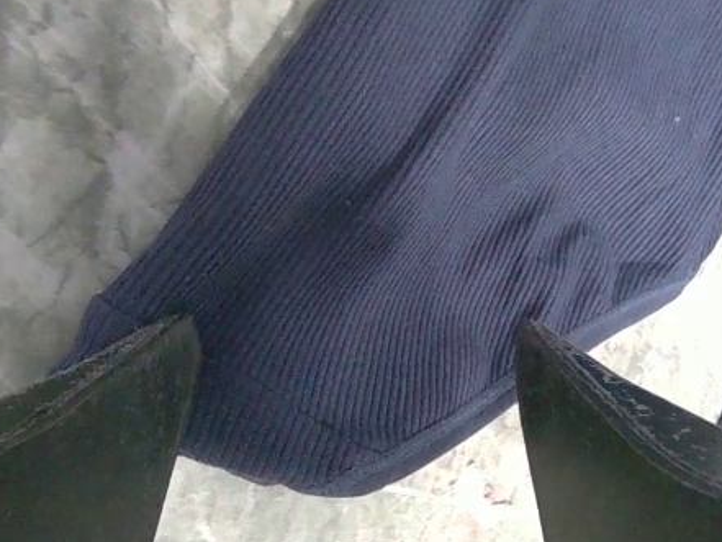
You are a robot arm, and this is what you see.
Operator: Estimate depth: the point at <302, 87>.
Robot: 0.157 m
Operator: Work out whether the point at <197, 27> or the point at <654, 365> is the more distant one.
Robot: The point at <654, 365>
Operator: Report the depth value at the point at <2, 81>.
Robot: 0.129 m
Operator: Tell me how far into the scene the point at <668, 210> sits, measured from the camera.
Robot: 0.226 m
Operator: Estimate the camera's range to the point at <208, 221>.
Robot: 0.153 m
